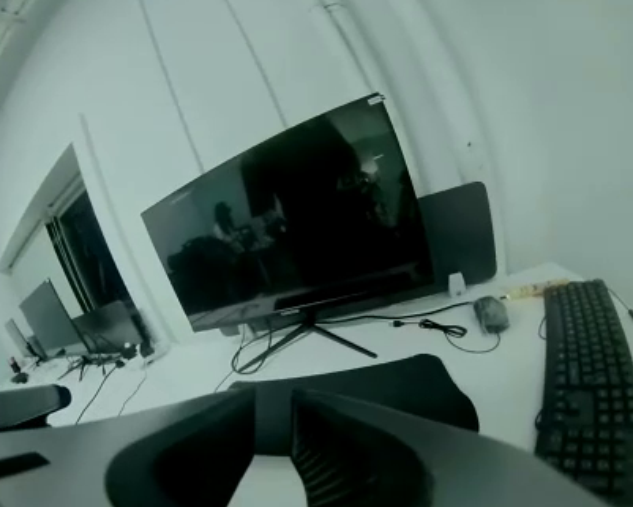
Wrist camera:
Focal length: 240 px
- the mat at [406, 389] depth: 35.1 cm.
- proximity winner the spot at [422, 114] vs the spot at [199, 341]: The spot at [422, 114].
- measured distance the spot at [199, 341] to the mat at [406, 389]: 72.3 cm.
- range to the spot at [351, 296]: 49.8 cm.
